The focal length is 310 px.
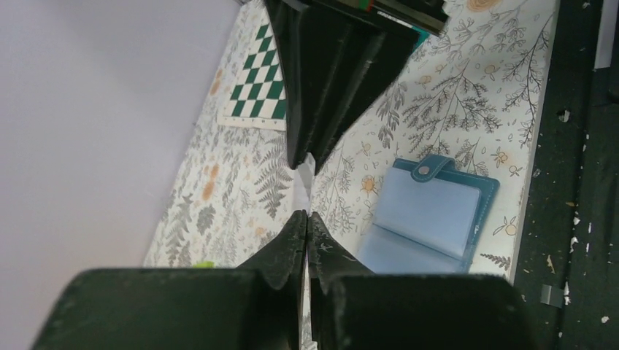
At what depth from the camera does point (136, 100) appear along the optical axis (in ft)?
2.242

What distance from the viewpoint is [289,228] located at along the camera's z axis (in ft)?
0.386

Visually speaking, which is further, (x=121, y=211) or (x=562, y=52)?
(x=121, y=211)

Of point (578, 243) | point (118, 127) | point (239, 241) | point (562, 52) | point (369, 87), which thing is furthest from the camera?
point (118, 127)

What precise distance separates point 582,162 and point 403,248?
0.153 metres

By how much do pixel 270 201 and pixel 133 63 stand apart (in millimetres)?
475

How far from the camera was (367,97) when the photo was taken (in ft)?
0.509

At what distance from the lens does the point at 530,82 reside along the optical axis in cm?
27.7

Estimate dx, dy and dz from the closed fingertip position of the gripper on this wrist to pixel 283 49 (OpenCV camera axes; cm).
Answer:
(-1.3, -8.9, 2.2)

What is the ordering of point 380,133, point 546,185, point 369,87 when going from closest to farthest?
1. point 369,87
2. point 546,185
3. point 380,133

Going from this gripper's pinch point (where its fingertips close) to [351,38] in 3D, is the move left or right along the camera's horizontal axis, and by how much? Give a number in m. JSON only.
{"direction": "right", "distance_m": 0.021}

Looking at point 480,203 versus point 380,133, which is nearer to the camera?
point 480,203

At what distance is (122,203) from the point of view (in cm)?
68.1

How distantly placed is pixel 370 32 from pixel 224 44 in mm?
779

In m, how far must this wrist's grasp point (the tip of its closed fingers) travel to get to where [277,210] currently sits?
0.310

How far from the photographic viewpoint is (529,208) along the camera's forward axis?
0.811ft

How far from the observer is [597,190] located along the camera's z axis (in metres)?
0.221

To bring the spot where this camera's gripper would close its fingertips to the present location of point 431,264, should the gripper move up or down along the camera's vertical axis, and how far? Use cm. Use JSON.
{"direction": "down", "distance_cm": 5.6}

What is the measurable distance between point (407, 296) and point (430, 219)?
26.6 centimetres

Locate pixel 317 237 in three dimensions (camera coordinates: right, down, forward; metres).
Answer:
(0.002, 0.020, 0.107)

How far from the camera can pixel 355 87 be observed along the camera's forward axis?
151 mm

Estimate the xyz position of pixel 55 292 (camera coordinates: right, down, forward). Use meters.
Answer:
(-0.508, 0.226, 0.618)

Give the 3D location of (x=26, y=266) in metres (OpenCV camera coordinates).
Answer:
(-0.527, 0.164, 0.576)

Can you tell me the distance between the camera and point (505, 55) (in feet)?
0.985

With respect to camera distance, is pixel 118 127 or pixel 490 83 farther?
pixel 118 127

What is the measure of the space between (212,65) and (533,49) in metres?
0.711

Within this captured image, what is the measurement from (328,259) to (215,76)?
0.799m
